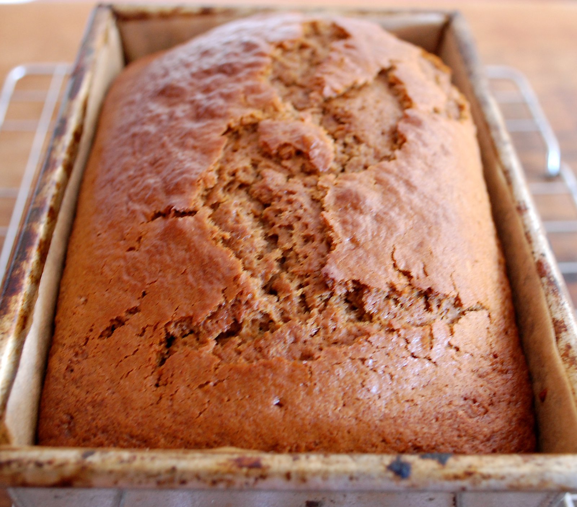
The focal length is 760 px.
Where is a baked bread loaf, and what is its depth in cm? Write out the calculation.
Pixel: (287, 256)
Edges: (73, 231), (505, 283)
Size in pixels = √((505 - 73)² + (283 - 231)²) = 435 px
Real size ≈ 11.5 cm
Distance = focal length · real size / size in pixels = 760 · 11.5 / 435 = 20.1 cm
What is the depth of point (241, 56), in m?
0.235
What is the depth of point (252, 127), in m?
0.220
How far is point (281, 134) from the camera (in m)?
0.214
